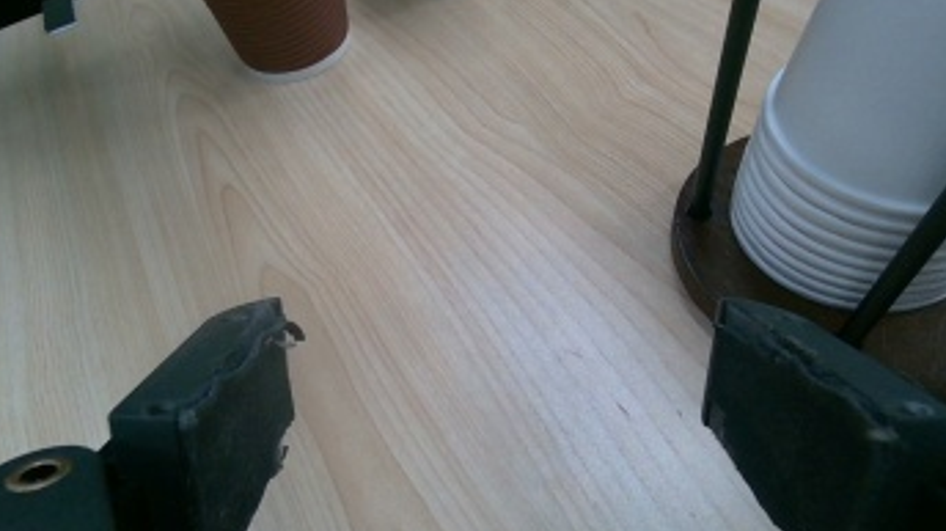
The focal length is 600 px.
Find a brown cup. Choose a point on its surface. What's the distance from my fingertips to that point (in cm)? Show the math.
Where the fingertips would meet: at (496, 348), depth ≈ 11.2 cm
Brown cup: at (279, 9), depth ≈ 28.9 cm
Ahead = object depth − fingertip depth = 28.9 − 11.2 = 17.7 cm
Right of the fingertips ≈ -9.1 cm
Down from the fingertips ≈ -15.2 cm
Straight-line distance = √(ahead² + right² + down²) = √(17.7² + (-9.1)² + (-15.2)²) = 25.0 cm
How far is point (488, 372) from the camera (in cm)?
20.5
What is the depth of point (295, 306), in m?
0.233
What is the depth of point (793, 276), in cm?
18.5
